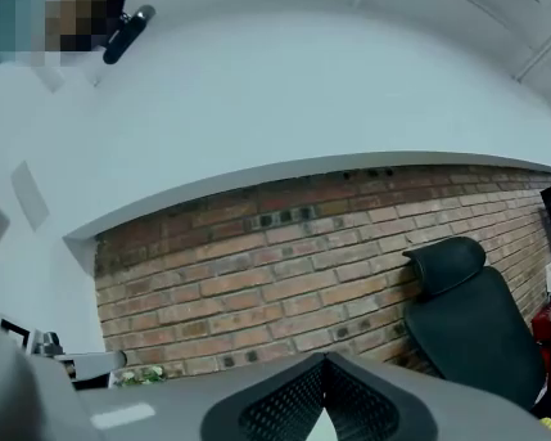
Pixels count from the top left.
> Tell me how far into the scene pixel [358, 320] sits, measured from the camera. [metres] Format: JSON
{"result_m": 0.508}
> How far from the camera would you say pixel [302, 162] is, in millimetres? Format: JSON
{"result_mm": 579}
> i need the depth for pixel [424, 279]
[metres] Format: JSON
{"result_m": 0.380}
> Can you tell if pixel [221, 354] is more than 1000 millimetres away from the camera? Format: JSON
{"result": false}
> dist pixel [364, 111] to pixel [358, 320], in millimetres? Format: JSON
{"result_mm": 726}
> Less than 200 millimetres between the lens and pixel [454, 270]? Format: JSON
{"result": false}
